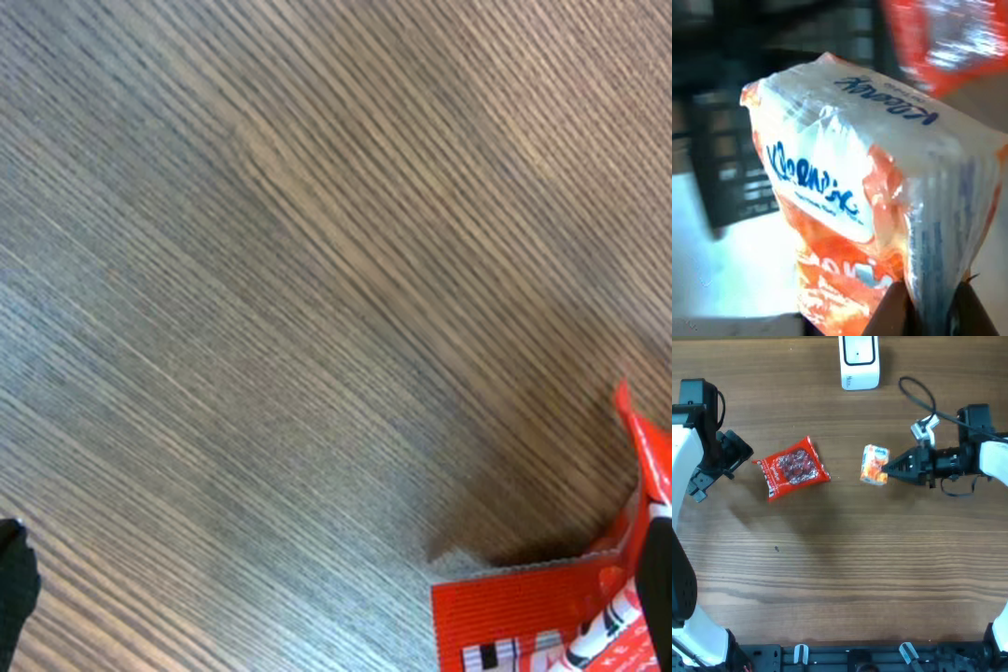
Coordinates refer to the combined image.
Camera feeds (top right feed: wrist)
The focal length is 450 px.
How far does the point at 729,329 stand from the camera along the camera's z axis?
1.625ft

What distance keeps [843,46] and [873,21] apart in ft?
0.159

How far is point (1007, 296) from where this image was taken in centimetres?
30.4

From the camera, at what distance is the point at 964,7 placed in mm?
223

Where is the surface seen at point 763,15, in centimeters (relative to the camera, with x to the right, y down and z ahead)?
(-5.2, -10.6, 32.2)

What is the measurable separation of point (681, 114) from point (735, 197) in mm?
122

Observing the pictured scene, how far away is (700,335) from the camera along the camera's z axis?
1.598ft

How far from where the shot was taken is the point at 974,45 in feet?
0.745

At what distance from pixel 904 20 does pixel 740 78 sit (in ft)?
0.468

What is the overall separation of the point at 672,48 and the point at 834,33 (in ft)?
0.792

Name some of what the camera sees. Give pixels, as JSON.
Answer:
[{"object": "pack", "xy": [861, 208]}]

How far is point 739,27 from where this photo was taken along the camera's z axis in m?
0.327

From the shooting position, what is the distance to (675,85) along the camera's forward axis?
0.363 metres

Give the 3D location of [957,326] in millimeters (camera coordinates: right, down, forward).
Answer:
(21, 28, 78)

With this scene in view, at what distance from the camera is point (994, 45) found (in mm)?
210
